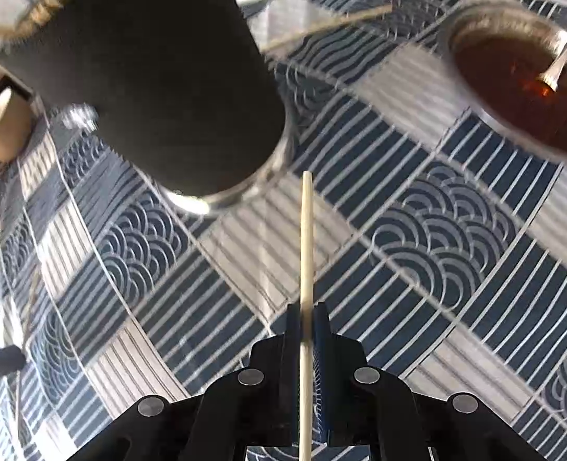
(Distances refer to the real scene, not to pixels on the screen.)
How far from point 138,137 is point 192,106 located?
0.097ft

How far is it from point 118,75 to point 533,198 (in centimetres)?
22.9

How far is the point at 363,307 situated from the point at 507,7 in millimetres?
252

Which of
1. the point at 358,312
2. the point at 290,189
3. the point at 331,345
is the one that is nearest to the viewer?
the point at 331,345

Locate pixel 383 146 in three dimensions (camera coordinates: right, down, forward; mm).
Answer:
(63, -54, 193)

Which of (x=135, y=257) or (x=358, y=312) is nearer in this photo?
(x=358, y=312)

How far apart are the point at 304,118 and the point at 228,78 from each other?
90 millimetres

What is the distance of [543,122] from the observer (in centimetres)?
15.0

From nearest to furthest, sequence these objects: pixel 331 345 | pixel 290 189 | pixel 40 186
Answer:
pixel 331 345 → pixel 290 189 → pixel 40 186

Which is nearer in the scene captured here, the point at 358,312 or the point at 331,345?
the point at 331,345

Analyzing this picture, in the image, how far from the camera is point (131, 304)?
21.2cm

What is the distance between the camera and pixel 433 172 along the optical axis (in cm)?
17.9

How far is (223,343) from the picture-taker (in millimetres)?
185

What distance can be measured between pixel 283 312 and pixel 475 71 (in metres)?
0.201

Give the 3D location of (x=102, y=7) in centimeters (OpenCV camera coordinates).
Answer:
(-6.1, -7.3, 7.4)

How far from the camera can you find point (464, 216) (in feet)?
0.546

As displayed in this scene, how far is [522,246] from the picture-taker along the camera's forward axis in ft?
0.495

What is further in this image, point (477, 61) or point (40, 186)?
point (40, 186)

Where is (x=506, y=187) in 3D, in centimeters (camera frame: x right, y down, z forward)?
(13.8, -2.7, 16.3)

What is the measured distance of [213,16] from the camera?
109 millimetres

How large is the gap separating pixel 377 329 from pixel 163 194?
0.575 ft

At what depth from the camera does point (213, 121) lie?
0.147 meters

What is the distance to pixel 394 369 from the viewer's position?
0.506 feet
